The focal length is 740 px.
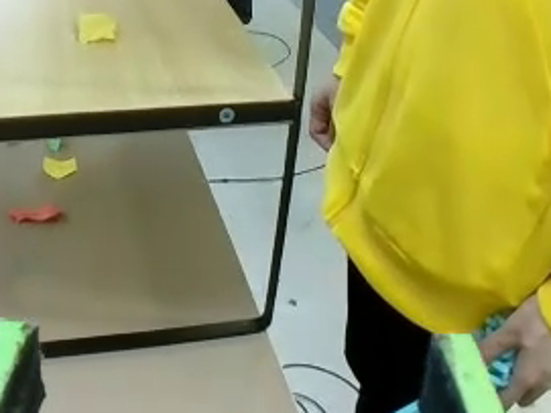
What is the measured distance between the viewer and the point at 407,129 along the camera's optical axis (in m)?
0.523

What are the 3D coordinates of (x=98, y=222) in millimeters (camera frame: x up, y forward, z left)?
(-13, 518, 125)

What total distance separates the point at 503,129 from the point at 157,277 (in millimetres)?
241

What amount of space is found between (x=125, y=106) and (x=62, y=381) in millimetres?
159

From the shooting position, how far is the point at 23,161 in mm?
586

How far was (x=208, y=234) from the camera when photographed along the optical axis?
0.505 meters

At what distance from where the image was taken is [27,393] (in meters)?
0.130

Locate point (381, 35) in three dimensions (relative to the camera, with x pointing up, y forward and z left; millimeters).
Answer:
(129, 559, -83)

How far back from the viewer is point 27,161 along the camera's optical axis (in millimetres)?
586

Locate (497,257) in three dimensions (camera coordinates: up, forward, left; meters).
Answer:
(-0.037, 0.500, -0.154)

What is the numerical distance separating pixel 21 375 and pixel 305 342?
1.409m

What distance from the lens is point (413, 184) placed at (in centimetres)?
53.6

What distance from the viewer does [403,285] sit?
58.6 centimetres

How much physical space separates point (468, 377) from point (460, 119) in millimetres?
382

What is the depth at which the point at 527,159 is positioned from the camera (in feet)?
1.502

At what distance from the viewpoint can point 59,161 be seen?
1.911ft

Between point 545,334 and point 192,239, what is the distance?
245mm

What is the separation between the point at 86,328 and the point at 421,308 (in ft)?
0.885
